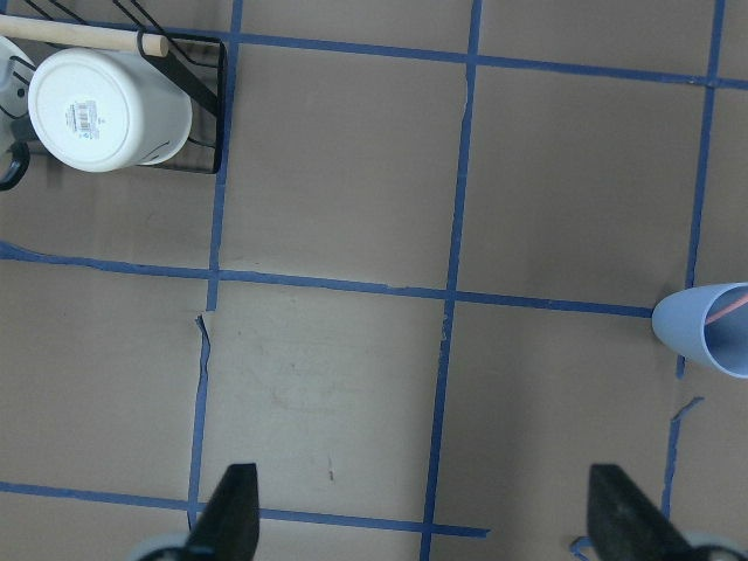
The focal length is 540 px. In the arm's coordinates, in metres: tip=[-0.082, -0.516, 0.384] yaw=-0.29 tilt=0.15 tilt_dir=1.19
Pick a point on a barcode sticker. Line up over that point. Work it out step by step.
Barcode sticker: pixel (82, 117)
Where the gripper would land: (388, 351)
Error right in the image: about -0.223 m
Error up in the image: about 0.189 m
Image right, in the arm's axes = (cos(yaw), sin(yaw)) = (cos(-0.29), sin(-0.29)) = (0.958, -0.286)
Image up, in the arm's axes = (-sin(yaw), cos(yaw)) = (0.286, 0.958)
Move = error right * image right + error up * image up = -0.223 * (0.958, -0.286) + 0.189 * (0.286, 0.958) = (-0.160, 0.245) m
Goal = tip + move = (-0.082, -0.516) + (-0.160, 0.245) = (-0.242, -0.271) m
Distance to move = sqrt((-0.160)^2 + 0.245^2) = 0.293 m
Lined up before the move (within 0.02 m)? 0.293 >= 0.02, so no
